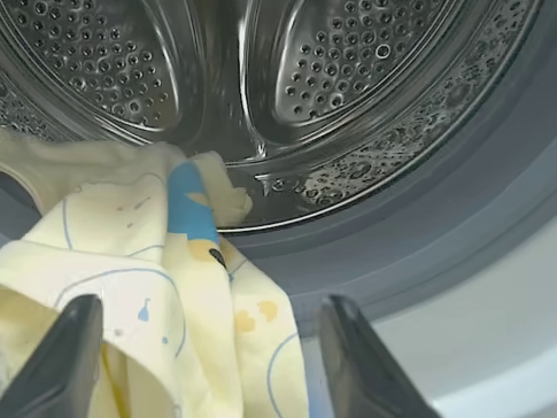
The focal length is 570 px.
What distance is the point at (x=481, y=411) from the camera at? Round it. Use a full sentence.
Looking through the camera, the point at (x=481, y=411) is about 29cm away.
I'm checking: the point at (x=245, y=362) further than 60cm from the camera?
No
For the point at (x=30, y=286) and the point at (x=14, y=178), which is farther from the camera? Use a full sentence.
As for the point at (x=30, y=286) and the point at (x=14, y=178), the farther away is the point at (x=14, y=178).
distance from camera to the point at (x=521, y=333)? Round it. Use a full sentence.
The point at (x=521, y=333) appears at a camera distance of 28cm.
